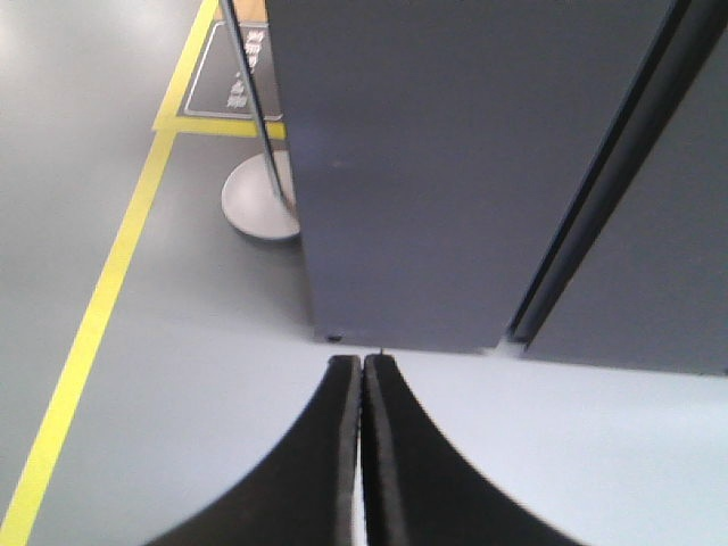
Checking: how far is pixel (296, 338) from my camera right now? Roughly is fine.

1185mm

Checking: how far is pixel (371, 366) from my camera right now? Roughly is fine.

109mm

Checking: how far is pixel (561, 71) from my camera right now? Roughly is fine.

580mm

